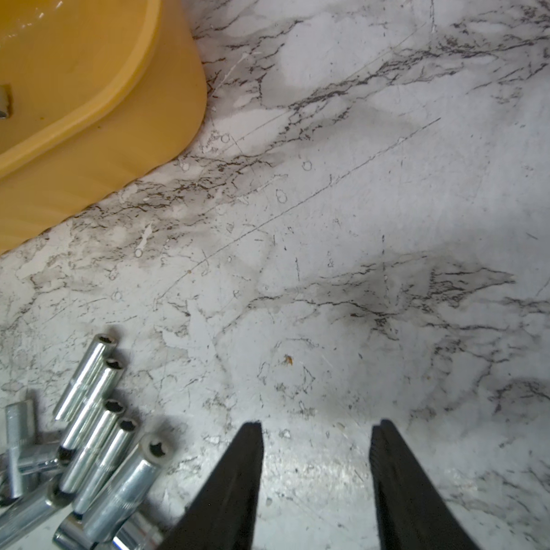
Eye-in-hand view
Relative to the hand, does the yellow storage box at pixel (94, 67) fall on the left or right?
left
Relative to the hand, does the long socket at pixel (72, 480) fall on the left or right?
left
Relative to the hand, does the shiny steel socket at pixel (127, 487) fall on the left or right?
left
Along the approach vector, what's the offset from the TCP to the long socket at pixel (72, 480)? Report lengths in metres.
0.037 metres
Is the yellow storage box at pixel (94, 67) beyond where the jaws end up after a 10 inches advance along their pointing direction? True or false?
false
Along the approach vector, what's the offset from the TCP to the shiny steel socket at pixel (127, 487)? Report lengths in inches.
1.1 inches
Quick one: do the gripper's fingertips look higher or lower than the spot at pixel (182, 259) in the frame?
lower
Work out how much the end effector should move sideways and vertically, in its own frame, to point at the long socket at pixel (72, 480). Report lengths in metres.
0.133 metres left, 0.082 metres down
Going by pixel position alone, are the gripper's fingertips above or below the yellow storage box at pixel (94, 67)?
below
